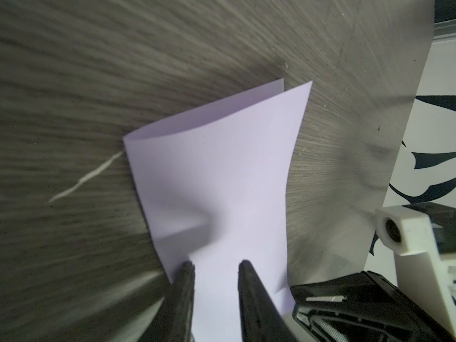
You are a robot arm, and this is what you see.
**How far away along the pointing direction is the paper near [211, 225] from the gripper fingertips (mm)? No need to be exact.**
15 millimetres.

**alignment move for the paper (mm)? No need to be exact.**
1 millimetre left, 16 millimetres up.

